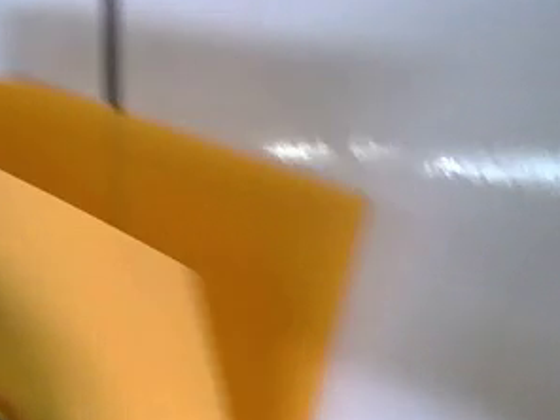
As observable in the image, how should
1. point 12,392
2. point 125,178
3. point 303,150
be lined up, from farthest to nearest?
point 12,392
point 125,178
point 303,150

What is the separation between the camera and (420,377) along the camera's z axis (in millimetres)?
109

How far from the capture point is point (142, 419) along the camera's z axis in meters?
0.142

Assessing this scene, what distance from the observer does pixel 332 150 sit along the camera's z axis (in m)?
0.114

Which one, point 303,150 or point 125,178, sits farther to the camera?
point 125,178

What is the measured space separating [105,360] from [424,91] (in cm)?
8.0

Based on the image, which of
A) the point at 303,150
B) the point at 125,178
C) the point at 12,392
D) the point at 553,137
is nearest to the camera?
the point at 553,137

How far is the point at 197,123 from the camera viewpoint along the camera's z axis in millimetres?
129

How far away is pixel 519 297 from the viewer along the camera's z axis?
100mm

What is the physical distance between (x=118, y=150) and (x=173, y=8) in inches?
1.12

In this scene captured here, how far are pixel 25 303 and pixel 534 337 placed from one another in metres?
0.102

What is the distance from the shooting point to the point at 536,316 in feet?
0.325

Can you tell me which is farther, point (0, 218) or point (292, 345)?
point (0, 218)

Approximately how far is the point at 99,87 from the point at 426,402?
0.271 feet

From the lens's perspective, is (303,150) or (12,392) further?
(12,392)

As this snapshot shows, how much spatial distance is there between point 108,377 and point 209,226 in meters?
0.040

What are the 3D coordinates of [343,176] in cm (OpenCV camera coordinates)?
(0.9, -0.5, 11.4)

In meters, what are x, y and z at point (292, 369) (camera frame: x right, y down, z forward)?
(0.002, 0.026, 0.123)

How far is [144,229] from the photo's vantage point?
0.140 meters

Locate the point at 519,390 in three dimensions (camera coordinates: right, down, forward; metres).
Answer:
(0.032, 0.024, 0.101)

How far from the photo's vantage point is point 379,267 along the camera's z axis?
11.2 cm

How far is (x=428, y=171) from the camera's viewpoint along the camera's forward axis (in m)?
0.106
